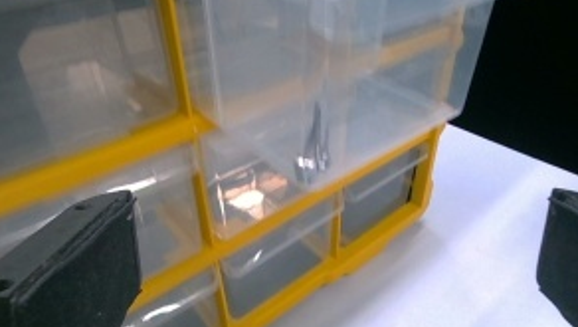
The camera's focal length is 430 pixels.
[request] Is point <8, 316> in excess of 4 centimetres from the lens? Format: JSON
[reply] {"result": true}
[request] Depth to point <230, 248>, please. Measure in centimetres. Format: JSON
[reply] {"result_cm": 28.7}
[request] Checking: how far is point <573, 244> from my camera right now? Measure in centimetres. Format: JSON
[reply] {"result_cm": 8.3}
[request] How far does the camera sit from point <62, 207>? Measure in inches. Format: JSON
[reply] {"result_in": 7.9}
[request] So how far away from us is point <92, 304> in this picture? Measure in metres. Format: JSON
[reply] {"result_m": 0.075}
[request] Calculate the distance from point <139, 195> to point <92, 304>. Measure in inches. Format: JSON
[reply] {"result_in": 6.2}
